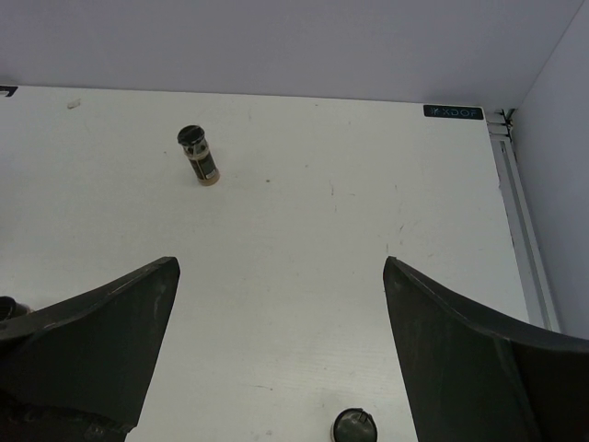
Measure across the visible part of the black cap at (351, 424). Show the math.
Physical span ≈ 3.8 cm
Edge pixels: (333, 424), (375, 424)
Span in pixels = 375 - 333 = 42 px
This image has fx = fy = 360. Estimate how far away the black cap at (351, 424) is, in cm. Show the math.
Depth = focal length * physical span / span in pixels = 360 * 3.8 / 42 = 32.6 cm
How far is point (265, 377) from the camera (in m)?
0.457
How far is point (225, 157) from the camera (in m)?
0.653
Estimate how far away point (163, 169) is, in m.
0.644
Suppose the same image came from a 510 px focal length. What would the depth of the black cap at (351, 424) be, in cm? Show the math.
Depth = focal length * physical span / span in pixels = 510 * 3.8 / 42 = 46.1 cm
